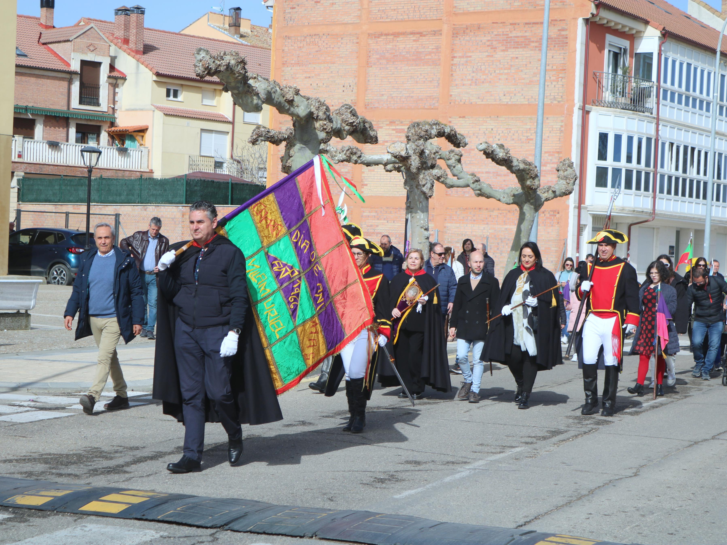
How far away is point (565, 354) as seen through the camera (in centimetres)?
1704

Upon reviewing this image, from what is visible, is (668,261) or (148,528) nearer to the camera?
(148,528)

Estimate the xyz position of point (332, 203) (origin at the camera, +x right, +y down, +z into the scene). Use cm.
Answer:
(-26, -57, 770)

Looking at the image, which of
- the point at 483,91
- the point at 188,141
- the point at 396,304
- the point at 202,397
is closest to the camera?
the point at 202,397

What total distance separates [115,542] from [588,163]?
98.7 feet

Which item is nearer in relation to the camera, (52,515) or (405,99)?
(52,515)

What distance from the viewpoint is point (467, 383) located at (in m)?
11.1

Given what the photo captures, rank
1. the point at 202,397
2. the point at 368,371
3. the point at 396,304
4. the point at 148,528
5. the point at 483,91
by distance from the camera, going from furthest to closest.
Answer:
the point at 483,91 → the point at 396,304 → the point at 368,371 → the point at 202,397 → the point at 148,528

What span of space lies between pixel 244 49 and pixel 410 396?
54.3 metres

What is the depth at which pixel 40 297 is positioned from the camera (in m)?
24.2

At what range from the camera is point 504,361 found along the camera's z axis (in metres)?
10.6

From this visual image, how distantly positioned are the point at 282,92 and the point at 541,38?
2198cm

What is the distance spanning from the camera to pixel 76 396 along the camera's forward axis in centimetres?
1054

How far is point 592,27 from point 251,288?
93.3 ft

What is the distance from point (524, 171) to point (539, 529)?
15.2 m

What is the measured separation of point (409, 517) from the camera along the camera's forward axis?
5587 millimetres

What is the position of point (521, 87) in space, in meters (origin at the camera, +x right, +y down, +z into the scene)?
(5.67, -6.66, 33.41)

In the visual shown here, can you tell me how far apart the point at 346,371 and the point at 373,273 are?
157 cm

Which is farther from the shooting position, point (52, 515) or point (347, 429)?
point (347, 429)

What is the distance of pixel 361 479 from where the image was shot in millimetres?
6704

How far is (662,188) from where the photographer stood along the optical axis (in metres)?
35.8

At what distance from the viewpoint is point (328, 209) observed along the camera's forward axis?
776 cm

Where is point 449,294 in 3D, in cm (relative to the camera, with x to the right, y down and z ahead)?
(126, 33, 1360)
